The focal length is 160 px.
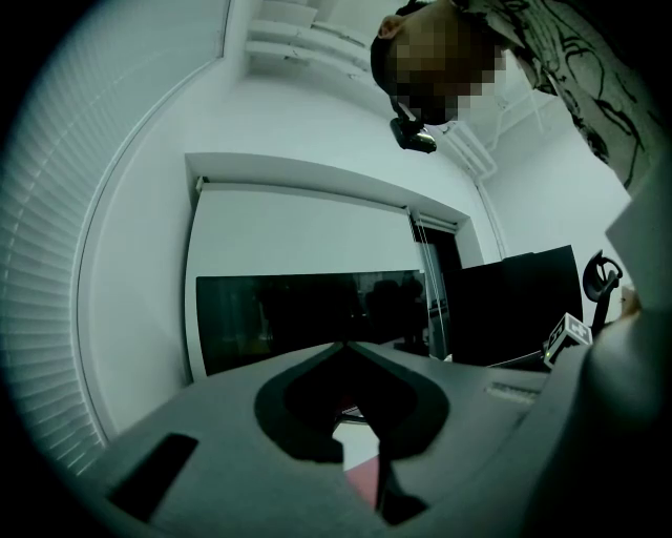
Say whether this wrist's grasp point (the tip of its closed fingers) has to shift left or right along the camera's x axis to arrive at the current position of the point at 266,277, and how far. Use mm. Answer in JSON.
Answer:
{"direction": "left", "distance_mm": 156}

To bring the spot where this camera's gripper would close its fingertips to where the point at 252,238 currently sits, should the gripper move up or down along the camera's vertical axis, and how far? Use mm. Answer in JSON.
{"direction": "up", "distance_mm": 174}

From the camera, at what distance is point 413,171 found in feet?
3.341

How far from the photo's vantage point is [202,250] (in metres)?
0.522

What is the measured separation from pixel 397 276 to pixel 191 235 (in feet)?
2.610

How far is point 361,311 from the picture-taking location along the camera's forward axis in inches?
14.79

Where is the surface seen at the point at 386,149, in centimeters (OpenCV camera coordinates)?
(34.7, -84.0, 96.3)

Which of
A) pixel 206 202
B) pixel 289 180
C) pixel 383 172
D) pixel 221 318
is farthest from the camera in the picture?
pixel 383 172

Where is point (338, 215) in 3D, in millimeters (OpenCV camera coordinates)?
(1, -270, 823)

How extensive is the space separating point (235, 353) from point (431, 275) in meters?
1.693

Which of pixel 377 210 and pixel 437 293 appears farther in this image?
pixel 437 293

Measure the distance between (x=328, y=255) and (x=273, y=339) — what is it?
49.8 centimetres

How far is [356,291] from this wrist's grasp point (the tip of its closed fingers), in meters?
0.273

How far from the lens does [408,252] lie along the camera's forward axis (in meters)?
0.975

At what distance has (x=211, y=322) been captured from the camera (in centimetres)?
25.0

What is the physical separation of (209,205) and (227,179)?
6.70 inches

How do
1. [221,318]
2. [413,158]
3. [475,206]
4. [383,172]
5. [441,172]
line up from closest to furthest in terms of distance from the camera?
1. [221,318]
2. [383,172]
3. [413,158]
4. [441,172]
5. [475,206]

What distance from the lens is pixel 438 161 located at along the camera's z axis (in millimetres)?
1381

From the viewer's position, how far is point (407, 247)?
98.4 cm

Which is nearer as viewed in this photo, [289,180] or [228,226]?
[228,226]

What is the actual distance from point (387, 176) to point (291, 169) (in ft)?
1.835

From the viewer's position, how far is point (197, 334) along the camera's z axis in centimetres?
45.1

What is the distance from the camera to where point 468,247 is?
1.325m

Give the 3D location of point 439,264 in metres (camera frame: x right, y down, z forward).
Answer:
(1.146, -0.026, 1.627)

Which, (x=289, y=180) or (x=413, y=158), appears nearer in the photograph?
(x=289, y=180)

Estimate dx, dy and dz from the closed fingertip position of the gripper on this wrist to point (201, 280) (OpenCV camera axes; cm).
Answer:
(-27.7, -2.7, 14.4)

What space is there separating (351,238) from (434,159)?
1468 millimetres
